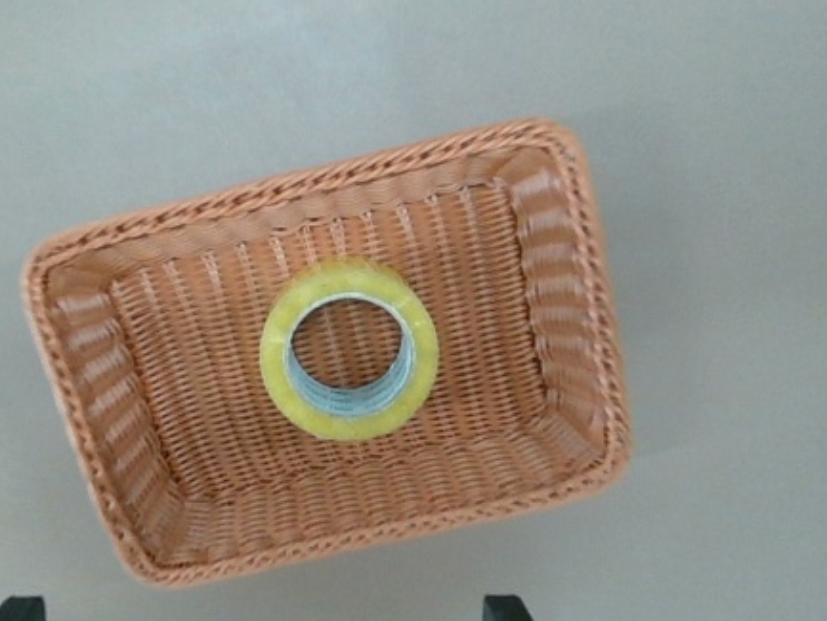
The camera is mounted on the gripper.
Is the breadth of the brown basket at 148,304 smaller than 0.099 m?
Nope.
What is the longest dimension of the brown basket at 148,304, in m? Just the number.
0.345
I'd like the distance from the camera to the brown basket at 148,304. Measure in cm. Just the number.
50.4
